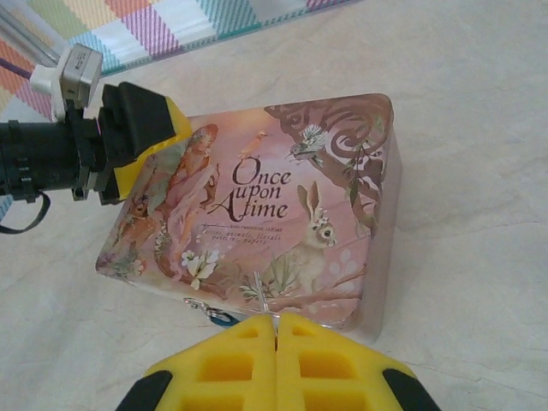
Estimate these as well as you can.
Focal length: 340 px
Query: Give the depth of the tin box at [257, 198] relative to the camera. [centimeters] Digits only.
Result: 26.4
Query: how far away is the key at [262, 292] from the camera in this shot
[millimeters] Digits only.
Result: 224
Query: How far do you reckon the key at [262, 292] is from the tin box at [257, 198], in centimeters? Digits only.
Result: 7.5
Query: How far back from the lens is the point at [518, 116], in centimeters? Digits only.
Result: 29.1
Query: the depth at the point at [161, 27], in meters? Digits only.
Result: 0.624
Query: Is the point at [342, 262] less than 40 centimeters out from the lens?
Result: yes
